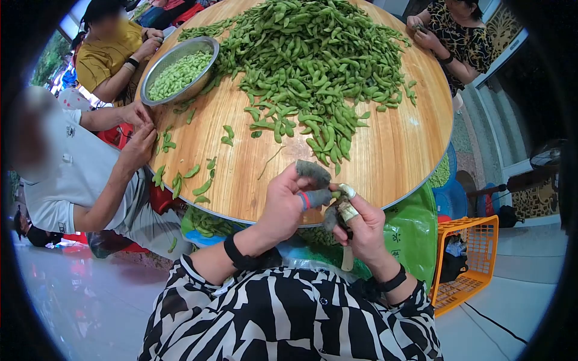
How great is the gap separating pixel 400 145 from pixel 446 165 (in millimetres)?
677

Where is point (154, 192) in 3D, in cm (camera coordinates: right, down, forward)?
(-62.9, 1.9, 68.4)

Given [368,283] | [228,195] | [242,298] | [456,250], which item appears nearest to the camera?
[242,298]

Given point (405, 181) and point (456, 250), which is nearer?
point (405, 181)

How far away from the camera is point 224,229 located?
48.3 cm

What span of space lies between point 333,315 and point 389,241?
1.240 ft

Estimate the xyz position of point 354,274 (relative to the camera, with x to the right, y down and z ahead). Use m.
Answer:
(0.137, 0.184, 0.346)

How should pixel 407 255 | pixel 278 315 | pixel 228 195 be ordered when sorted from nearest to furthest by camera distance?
1. pixel 278 315
2. pixel 228 195
3. pixel 407 255

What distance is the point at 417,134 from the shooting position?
0.37m

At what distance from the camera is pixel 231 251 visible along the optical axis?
0.26m

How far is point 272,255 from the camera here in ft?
1.04

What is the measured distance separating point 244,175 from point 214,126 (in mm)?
141

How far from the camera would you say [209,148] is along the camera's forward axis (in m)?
0.37

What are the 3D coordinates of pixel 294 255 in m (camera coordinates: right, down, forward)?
(0.007, 0.135, 0.356)

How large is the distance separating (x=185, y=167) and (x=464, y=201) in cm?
148.1

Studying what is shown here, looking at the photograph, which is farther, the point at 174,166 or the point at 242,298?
the point at 174,166

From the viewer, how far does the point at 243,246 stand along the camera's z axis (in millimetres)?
256

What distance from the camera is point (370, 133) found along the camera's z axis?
372 millimetres

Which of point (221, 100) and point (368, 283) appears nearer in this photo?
point (368, 283)

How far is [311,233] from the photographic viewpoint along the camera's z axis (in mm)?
510

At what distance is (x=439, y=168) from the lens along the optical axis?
2.347ft

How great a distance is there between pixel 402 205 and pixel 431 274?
24.2 centimetres

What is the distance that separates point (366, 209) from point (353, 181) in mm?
116
